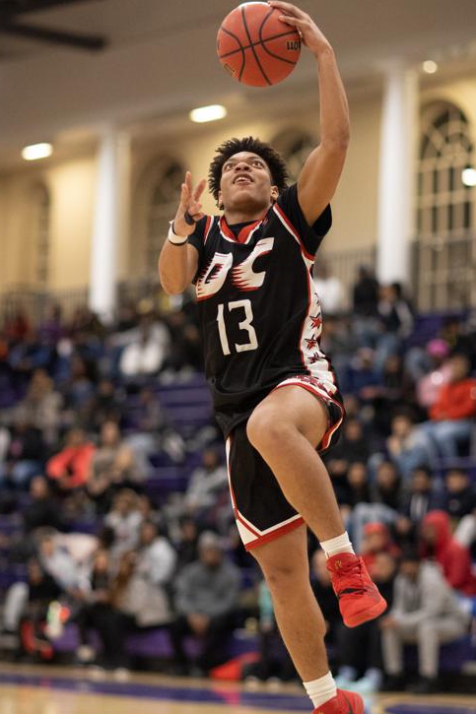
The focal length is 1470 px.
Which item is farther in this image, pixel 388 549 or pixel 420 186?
pixel 420 186

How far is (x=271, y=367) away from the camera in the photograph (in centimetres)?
479

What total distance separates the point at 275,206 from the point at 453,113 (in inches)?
719

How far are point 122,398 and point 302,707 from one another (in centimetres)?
981

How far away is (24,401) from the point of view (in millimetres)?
21349

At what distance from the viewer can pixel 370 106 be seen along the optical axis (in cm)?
2357

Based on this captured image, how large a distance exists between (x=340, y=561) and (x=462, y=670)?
8107 millimetres

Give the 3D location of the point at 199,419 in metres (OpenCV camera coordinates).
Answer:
(-0.50, 0.80, 18.88)

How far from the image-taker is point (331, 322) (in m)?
17.8

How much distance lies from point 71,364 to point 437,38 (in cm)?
701

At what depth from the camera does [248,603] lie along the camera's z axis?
547 inches

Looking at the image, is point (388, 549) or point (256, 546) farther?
point (388, 549)

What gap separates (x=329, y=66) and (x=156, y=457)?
13989 mm

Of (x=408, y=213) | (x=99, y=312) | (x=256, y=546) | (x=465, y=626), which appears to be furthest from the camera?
(x=99, y=312)

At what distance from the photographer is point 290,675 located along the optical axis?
42.8 feet

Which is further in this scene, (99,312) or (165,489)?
(99,312)

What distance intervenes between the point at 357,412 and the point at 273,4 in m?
11.0

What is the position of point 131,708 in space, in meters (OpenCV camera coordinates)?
(-0.75, 2.48, 10.31)

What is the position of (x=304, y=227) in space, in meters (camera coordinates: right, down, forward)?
(0.22, -0.43, 4.85)

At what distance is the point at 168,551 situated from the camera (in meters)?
14.8

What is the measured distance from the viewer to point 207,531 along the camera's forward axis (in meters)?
14.7

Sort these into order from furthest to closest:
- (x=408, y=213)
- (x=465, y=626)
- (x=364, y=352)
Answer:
1. (x=408, y=213)
2. (x=364, y=352)
3. (x=465, y=626)

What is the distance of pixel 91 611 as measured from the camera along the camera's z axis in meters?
14.8
